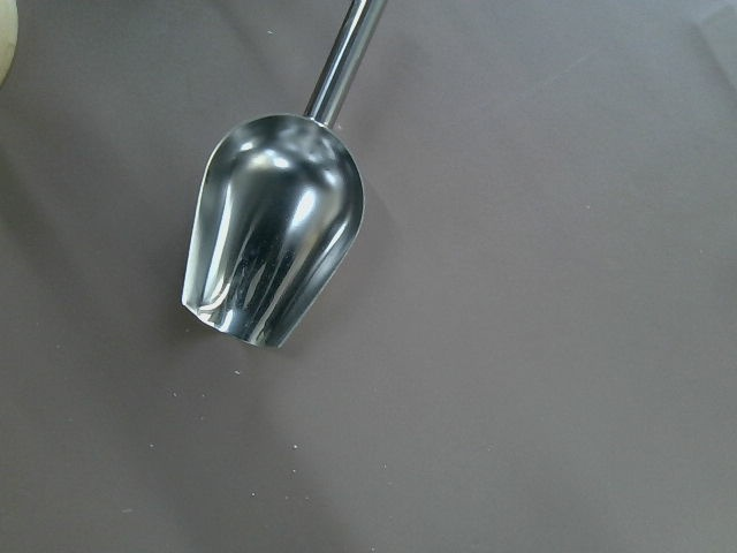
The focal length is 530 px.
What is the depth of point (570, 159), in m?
0.350
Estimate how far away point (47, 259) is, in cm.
34.9
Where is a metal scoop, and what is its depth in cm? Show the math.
Pixel: (280, 206)
Endpoints: (211, 153), (360, 179)
Span in pixels = sqrt((360 - 211)^2 + (179 - 153)^2) = 151 px
Physical span ≈ 8.7 cm
Depth = focal length * physical span / span in pixels = 530 * 8.7 / 151 = 30.5 cm
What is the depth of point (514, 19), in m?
0.348
